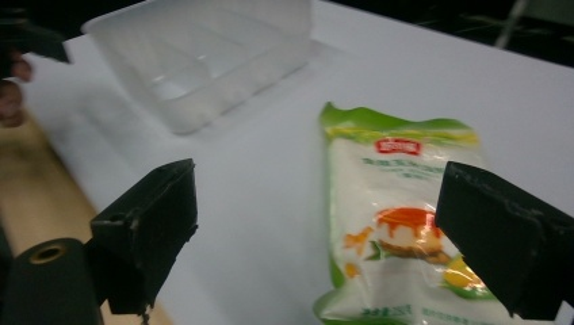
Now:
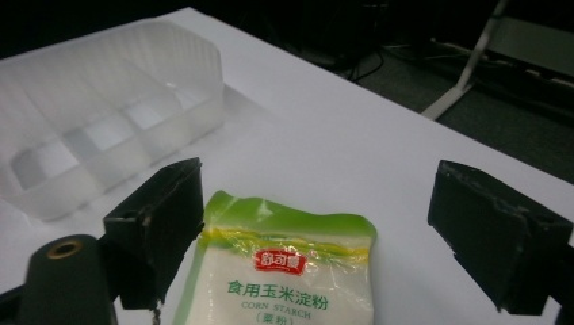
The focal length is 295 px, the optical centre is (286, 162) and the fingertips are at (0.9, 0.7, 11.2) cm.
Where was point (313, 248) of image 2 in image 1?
[425, 135]
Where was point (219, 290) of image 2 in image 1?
[357, 161]
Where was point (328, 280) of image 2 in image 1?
[444, 157]
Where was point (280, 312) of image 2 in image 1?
[415, 172]
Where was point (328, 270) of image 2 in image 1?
[443, 149]
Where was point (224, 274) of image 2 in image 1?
[355, 154]
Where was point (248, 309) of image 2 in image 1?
[386, 172]
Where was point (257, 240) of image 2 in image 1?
[374, 134]
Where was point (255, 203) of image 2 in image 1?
[361, 112]
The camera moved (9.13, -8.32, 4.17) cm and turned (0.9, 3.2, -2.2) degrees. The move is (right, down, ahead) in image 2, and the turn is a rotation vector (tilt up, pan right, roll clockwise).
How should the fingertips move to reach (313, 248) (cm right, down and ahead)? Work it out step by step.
In image 1: (425, 135)
Lens distortion: small
Without the rotation = (425, 135) rotated by (-0.9, -3.2, 2.2) degrees = (406, 145)
Parallax in y = 145 - 248 = -103 px
Pixels from centre = 145 - 162 = -17 px
Depth = (focal length × move down - pixels from centre × move ahead) / parallax = (295 × (-8.32) - (-17) × 4.17) / (-103) = (-2454.4 - (-70.89)) / (-103) = -2383.51 / (-103) = 23.1 cm
Right of the camera = (x - centre x) × depth / focal length = (313 - 286) × 23.1 / 295 = 2.1 cm
Down from the camera = (y - centre y) × depth / focal length = (248 - 162) × 23.1 / 295 = 6.7 cm
From the fingertips = (right, down, depth) - fingertips = (2.1, 6.7, 23.1) - (0.9, 0.7, 11.2) = (1.2, 6.0, 11.9) cm
Would closing now pinch that exact spot? no
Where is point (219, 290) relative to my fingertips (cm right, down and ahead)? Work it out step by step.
In image 1: (357, 161)
Lens distortion: small
Without the rotation = (357, 161) rotated by (-0.9, -3.2, 2.2) degrees = (340, 168)
Parallax in y = 168 - 290 = -122 px
Pixels from centre = 168 - 162 = 6 px
Depth = (focal length × move down - pixels from centre × move ahead) / parallax = (295 × (-8.32) - 6 × 4.17) / (-122) = (-2454.4 - 25.02) / (-122) = -2479.42 / (-122) = 20.3 cm
Right of the camera = (x - centre x) × depth / focal length = (219 - 286) × 20.3 / 295 = -4.6 cm
Down from the camera = (y - centre y) × depth / focal length = (290 - 162) × 20.3 / 295 = 8.8 cm
From the fingertips = (right, down, depth) - fingertips = (-4.6, 8.8, 20.3) - (0.9, 0.7, 11.2) = (-5.5, 8.1, 9.1) cm
Would closing now pinch that exact spot? no
